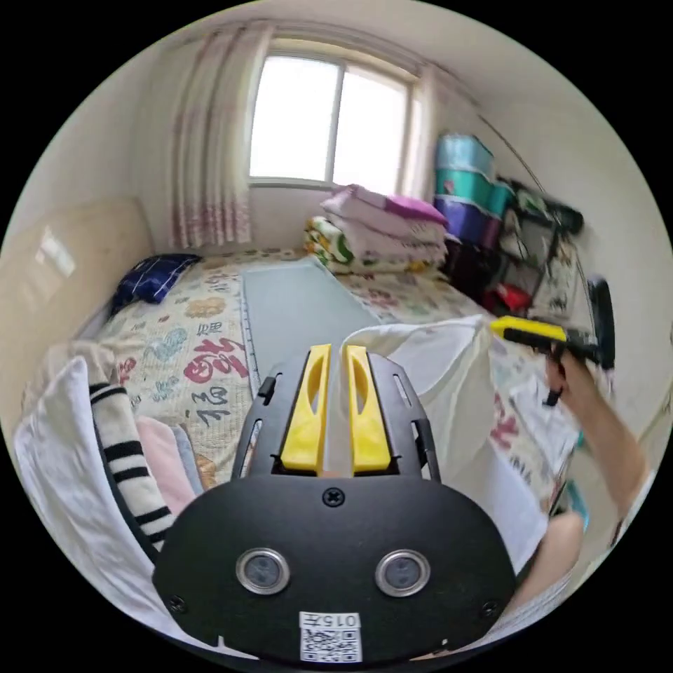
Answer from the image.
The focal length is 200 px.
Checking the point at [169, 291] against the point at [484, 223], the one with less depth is the point at [169, 291].
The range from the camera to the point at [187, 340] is 0.68m.
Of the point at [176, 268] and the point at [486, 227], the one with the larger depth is the point at [486, 227].
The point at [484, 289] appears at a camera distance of 1.99m.
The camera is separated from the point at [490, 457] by 0.45m.
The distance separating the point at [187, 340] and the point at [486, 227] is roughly 2.83m.
